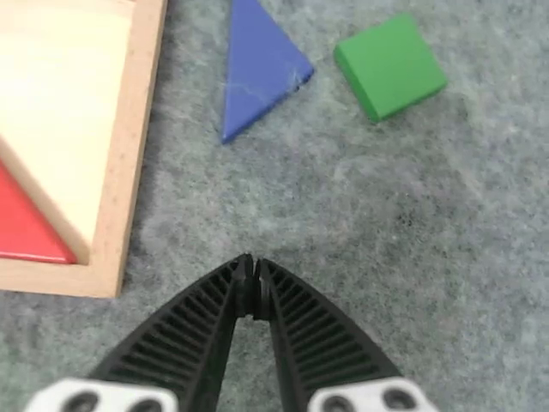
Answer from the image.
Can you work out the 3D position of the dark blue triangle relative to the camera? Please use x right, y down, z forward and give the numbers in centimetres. (-0.1, -5.4, 15.7)
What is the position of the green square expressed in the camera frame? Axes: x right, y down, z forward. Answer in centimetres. (5.1, -5.5, 16.5)
